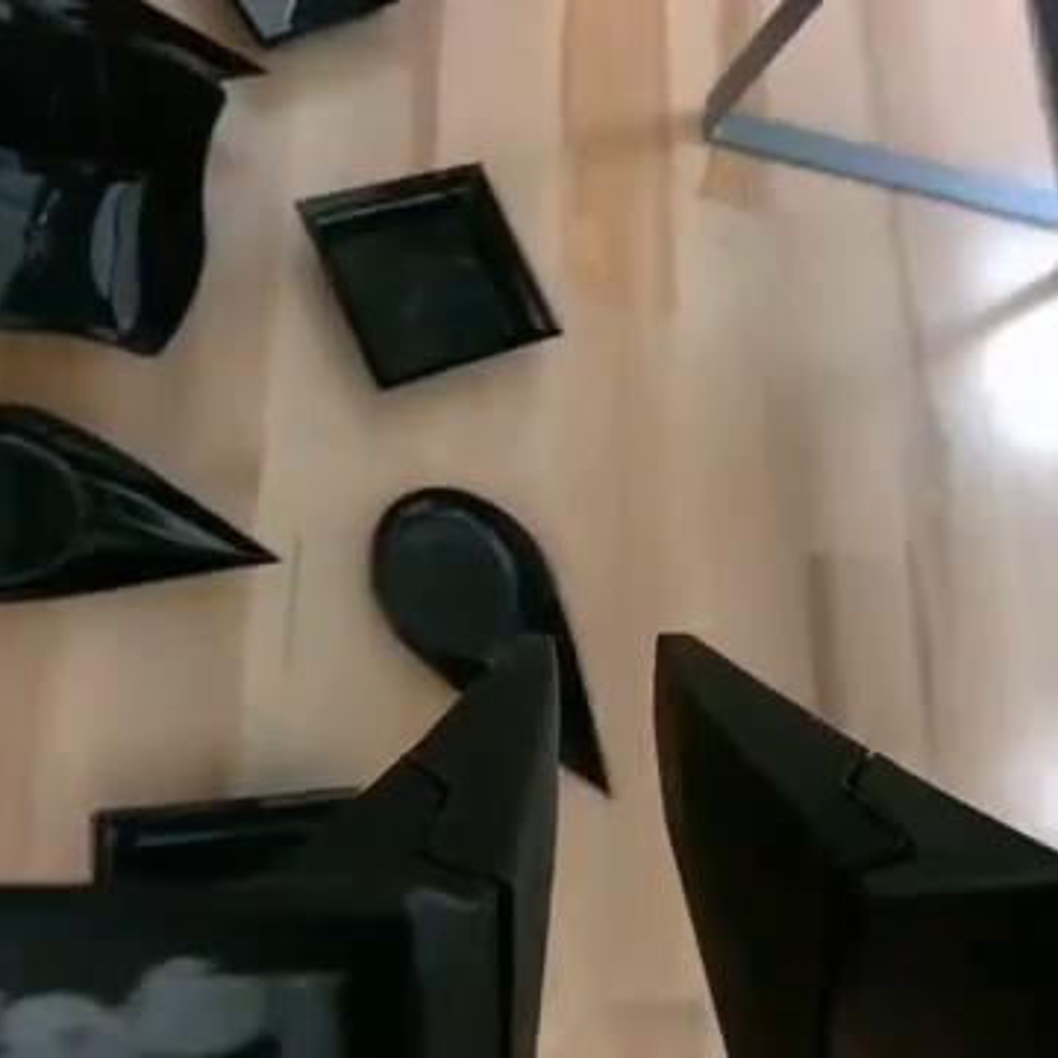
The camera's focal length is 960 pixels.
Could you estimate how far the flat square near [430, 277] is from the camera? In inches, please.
Looks like 11.3 inches.
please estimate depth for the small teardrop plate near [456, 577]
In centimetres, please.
The small teardrop plate near [456, 577] sits about 26.7 centimetres away.
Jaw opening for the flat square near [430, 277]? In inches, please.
My estimate is 2.3 inches.
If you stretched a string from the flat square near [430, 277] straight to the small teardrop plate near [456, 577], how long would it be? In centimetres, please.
Around 9.2 centimetres, point to point.
